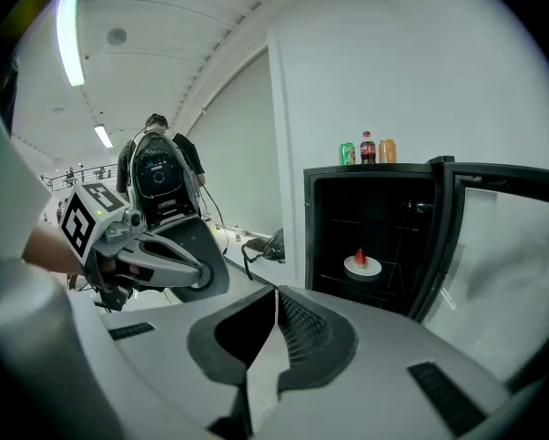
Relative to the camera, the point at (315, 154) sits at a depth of 72.1 cm.
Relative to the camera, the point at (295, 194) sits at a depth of 88.7 cm.
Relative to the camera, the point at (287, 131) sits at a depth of 81.3 cm.
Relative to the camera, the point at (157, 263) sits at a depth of 12.5 cm.
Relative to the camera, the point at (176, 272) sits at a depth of 13.5 cm.
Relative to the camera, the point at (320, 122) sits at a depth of 64.2 cm.
